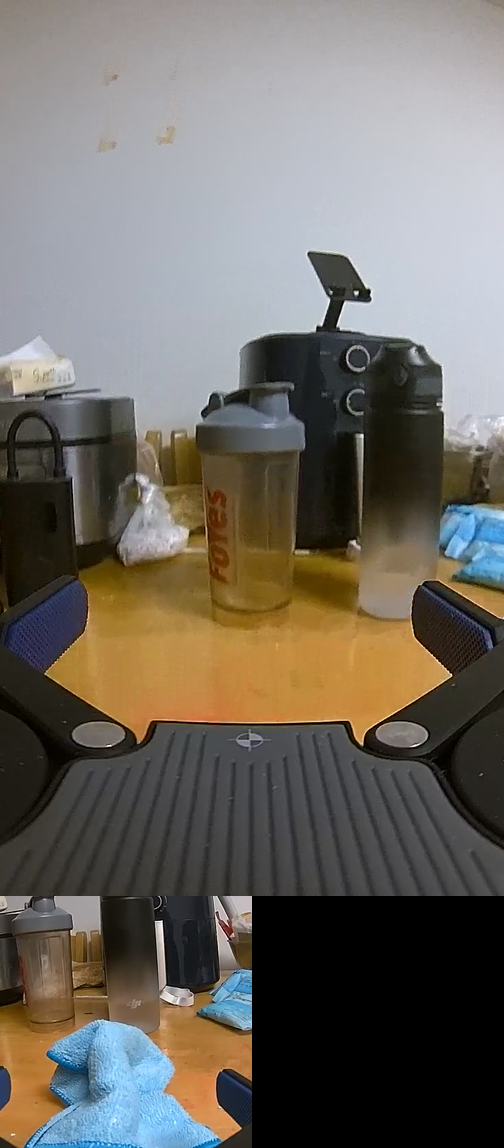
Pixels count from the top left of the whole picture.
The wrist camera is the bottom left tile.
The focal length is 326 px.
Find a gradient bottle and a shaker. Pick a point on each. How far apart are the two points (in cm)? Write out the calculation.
Gradient bottle: pixel (132, 943), depth ≈ 43.1 cm
Shaker: pixel (47, 965), depth ≈ 47.2 cm
Gap across the image ≈ 12.6 cm
Depth gap = 47.2 - 43.1 = 4.1 cm
Straight-line distance = √(gap across the image² + depth gap²) = √(12.6² + 4.1²) = 13.3 cm
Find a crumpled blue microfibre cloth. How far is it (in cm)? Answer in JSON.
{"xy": [117, 1091], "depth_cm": 17.9}
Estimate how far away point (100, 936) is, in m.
1.081
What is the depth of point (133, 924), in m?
0.425
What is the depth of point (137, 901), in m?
0.417
